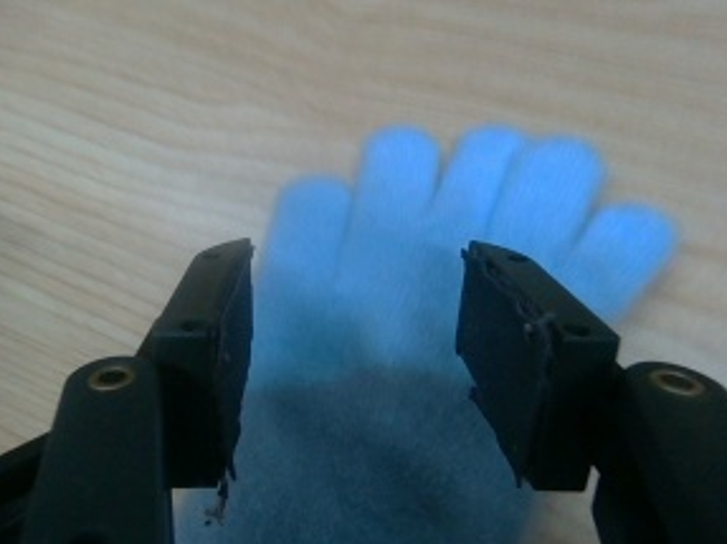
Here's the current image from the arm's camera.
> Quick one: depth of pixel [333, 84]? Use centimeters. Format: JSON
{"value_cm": 16.7}
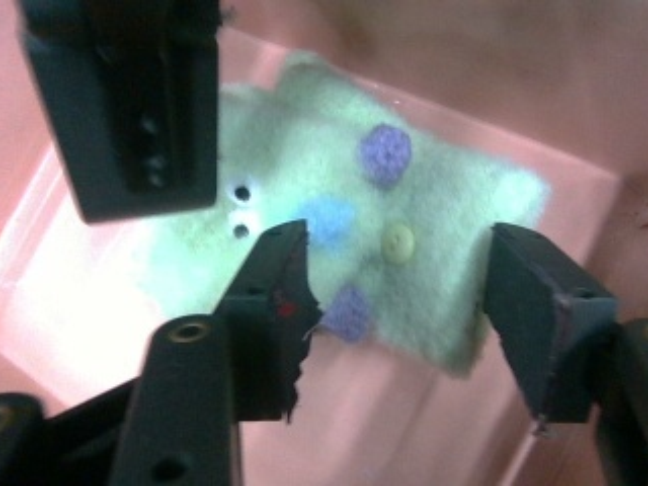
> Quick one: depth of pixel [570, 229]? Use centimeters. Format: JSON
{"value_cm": 13.7}
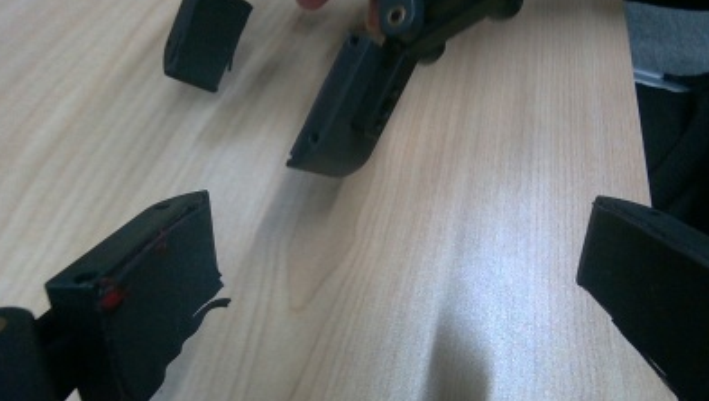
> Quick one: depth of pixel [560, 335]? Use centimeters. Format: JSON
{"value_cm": 13.2}
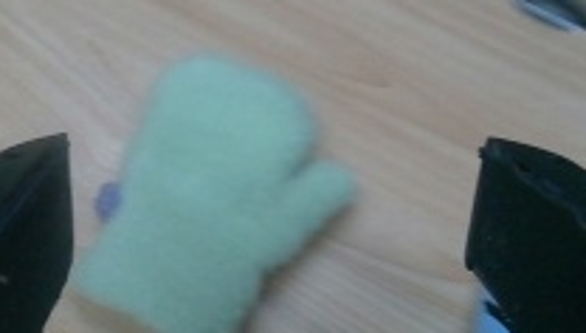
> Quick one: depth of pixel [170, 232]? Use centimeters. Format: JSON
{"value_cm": 20.8}
